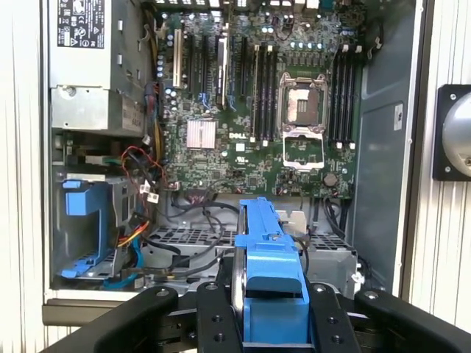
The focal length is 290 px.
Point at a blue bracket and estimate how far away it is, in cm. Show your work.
Pixel: (277, 320)
Opposite edges: (246, 273), (301, 268)
Apparent size = √((301 - 246)² + (273 - 268)²) = 55 px
Physical size ≈ 2.0 cm
Depth = focal length × physical size / apparent size = 290 × 2.0 / 55 = 10.5 cm
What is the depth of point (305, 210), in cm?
49.0
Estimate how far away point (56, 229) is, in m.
0.341
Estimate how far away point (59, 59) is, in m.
0.311
